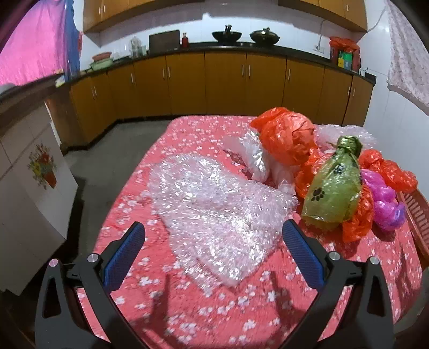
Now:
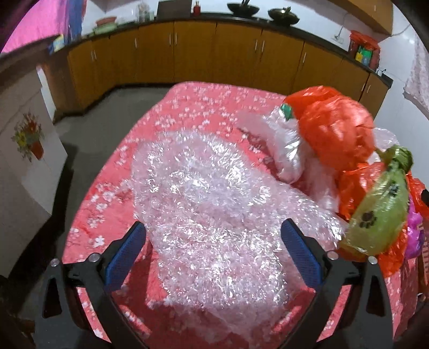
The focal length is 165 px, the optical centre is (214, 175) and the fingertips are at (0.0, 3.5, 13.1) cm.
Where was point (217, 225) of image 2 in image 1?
[206, 209]
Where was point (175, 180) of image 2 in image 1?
[179, 187]
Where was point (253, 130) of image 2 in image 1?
[234, 149]
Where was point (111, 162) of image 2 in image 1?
[130, 181]
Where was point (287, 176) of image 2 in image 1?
[256, 177]
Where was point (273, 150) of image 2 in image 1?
[246, 161]
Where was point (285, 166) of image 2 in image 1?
[254, 170]
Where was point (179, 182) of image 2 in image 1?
[182, 188]
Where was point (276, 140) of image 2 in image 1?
[246, 153]
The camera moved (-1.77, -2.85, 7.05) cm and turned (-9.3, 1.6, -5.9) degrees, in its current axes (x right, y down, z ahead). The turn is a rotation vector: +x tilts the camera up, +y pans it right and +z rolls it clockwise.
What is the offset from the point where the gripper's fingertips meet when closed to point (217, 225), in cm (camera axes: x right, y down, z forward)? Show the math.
Match in image 1: (206, 209)
Lens distortion: small
Corrected for the turn = (206, 209) rotated by (9.3, -1.6, 5.9) degrees = (200, 181)
Shift in y = 181 − 225 = -44 px
Pixels from centre = 181 − 175 = 6 px
Depth = (focal length × move down − pixels from centre × move ahead) ÷ shift = (165 × (-2.85) − 6 × 7.05) ÷ (-44) = (-470.25 − 42.3) ÷ (-44) = -512.55 ÷ (-44) = 11.6 cm
Right of the camera ≈ 0.3 cm
Down from the camera ≈ 3.7 cm
Offset = (right, down, depth) − fingertips = (0.3, 3.7, 11.6) − (0.0, 3.5, 13.1) = (0.3, 0.2, -1.5) cm
Between the fingers? yes
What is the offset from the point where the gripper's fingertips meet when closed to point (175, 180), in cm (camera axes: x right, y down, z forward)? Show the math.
Match in image 1: (179, 187)
Lens distortion: small
Corrected for the turn = (179, 187) rotated by (9.3, -1.6, 5.9) degrees = (174, 156)
Shift in y = 156 − 180 = -24 px
Pixels from centre = 156 − 175 = -19 px
Depth = (focal length × move down − pixels from centre × move ahead) ÷ shift = (165 × (-2.85) − (-19) × 7.05) ÷ (-24) = (-470.25 − (-133.95)) ÷ (-24) = -336.3 ÷ (-24) = 14.0 cm
Right of the camera = (x − centre x) × depth ÷ focal length = (175 − 214) × 14.0 ÷ 165 = -3.3 cm
Down from the camera = (y − centre y) × depth ÷ focal length = (180 − 175) × 14.0 ÷ 165 = 0.4 cm
Offset = (right, down, depth) − fingertips = (-3.3, 0.4, 14.0) − (0.0, 3.5, 13.1) = (-3.3, -3.1, 0.9) cm
Between the fingers? no
